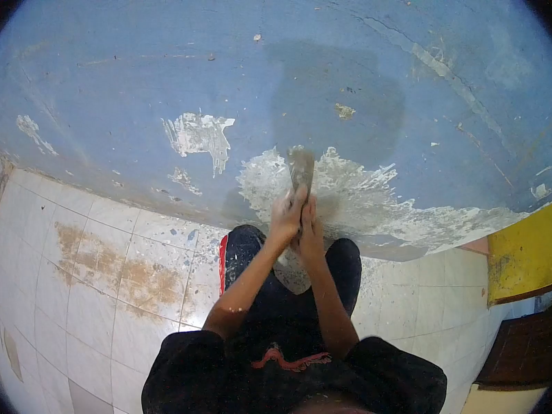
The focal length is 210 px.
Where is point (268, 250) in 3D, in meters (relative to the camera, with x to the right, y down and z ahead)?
(-0.015, 0.083, 0.396)

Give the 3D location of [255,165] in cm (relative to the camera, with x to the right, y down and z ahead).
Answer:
(-4.3, -8.5, 43.1)

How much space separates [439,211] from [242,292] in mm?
541

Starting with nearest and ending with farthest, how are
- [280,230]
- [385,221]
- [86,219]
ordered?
[280,230], [385,221], [86,219]

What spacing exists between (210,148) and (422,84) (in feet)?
1.238

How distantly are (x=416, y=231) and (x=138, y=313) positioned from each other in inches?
43.66

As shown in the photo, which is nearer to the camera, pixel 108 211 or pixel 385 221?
pixel 385 221

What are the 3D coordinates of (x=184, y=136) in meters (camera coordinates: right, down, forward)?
(-0.176, -0.137, 0.367)

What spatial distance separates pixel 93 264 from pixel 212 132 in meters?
0.883

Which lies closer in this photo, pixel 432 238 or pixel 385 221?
pixel 385 221

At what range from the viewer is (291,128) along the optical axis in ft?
1.049

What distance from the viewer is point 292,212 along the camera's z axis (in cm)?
39.3

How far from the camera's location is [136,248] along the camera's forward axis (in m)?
0.763

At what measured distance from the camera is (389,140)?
0.296 meters

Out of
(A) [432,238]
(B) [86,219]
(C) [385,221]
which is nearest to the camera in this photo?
(C) [385,221]

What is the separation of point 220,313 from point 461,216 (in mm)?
692

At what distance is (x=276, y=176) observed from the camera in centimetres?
45.5

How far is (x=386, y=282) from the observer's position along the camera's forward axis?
956 mm

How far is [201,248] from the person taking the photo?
0.832m

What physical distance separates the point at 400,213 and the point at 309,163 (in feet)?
1.078

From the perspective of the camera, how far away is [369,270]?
0.958 m

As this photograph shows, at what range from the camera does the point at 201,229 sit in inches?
34.14
